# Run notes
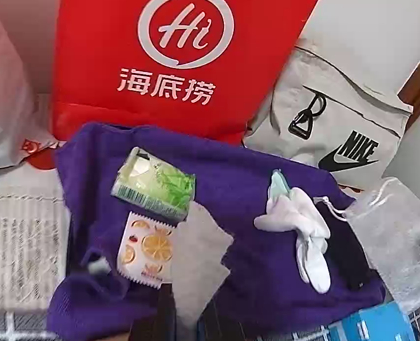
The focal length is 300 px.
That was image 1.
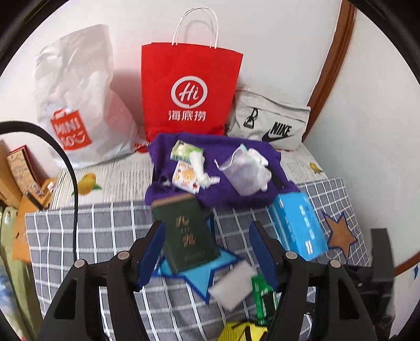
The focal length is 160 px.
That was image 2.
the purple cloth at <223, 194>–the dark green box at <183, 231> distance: 0.129 meters
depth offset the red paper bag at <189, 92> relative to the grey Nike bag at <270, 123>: -0.114 meters
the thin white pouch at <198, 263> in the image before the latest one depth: 0.116 meters
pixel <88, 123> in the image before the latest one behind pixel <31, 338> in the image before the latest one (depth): 0.134 meters
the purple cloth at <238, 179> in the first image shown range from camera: 0.369 meters
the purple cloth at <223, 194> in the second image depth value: 0.333 meters
